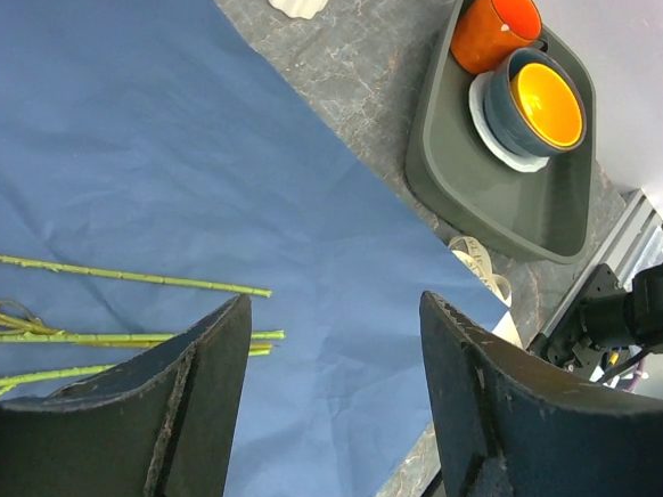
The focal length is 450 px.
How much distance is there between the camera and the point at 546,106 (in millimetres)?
559

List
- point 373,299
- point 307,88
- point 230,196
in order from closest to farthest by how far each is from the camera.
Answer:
1. point 230,196
2. point 373,299
3. point 307,88

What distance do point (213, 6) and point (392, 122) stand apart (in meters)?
0.225

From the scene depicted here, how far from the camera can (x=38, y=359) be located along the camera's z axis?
0.305 meters

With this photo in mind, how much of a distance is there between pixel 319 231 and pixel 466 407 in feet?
1.121

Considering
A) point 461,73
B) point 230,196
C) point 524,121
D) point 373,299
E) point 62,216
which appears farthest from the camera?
point 461,73

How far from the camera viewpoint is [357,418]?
38.7 cm

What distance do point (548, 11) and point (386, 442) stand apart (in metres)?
0.671

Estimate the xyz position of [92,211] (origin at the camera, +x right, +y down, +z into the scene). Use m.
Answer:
(-0.184, -0.029, 0.345)

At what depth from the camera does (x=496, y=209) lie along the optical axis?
547mm

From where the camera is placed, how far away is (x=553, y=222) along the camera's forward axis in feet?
1.871

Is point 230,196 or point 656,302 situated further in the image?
point 656,302

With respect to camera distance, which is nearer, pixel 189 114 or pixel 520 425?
pixel 520 425

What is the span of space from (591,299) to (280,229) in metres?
0.415

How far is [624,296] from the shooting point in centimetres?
51.1

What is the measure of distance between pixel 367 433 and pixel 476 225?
0.238 m

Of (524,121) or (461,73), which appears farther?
(461,73)

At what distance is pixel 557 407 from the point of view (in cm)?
5.7

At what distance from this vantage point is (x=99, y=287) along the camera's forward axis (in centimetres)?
33.3

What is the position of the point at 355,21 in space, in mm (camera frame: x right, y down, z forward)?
(30, -276, 538)

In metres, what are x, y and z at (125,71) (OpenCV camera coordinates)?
(-0.179, -0.155, 0.389)

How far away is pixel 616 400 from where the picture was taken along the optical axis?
62 mm
